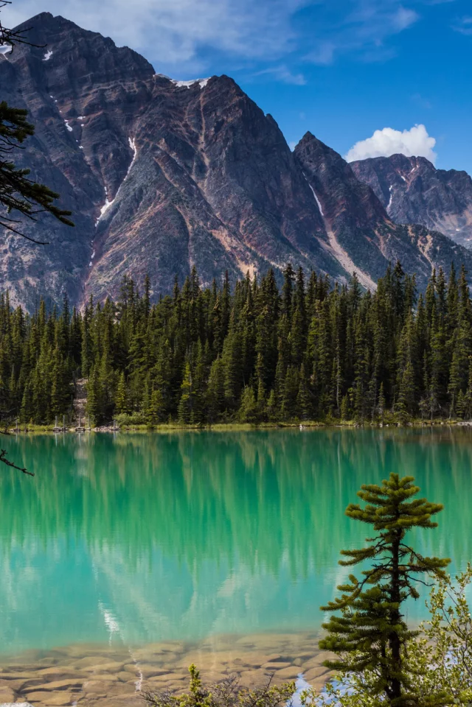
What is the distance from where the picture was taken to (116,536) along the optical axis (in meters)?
35.5

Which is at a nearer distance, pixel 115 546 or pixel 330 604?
pixel 330 604

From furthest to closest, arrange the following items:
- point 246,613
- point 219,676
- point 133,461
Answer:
point 133,461
point 246,613
point 219,676

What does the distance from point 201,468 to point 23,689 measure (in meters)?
47.0

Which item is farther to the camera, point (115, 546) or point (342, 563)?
point (115, 546)

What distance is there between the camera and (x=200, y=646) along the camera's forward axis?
1945 cm

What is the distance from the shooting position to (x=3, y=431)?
8477 mm

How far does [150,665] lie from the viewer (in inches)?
714

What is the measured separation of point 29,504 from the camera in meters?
46.8

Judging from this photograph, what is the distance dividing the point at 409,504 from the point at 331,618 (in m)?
2.08

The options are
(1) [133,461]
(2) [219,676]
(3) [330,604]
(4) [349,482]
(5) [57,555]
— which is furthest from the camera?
(1) [133,461]

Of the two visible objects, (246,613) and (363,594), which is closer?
(363,594)

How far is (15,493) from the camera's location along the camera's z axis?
5334 cm

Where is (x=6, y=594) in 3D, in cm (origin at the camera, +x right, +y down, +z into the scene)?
(-849, 892, 2534)

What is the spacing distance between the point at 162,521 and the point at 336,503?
1095 centimetres

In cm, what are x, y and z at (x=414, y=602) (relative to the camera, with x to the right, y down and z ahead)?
(577, 807, 2223)

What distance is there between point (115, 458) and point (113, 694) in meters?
58.5

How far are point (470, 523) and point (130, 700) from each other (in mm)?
24048

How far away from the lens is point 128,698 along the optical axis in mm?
15766

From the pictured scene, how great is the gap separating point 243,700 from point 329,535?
75.4ft

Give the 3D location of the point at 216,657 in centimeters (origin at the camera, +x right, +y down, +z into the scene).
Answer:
(-53, 820, 1850)

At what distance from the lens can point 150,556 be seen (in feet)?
101

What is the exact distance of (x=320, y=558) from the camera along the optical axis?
29.1 m
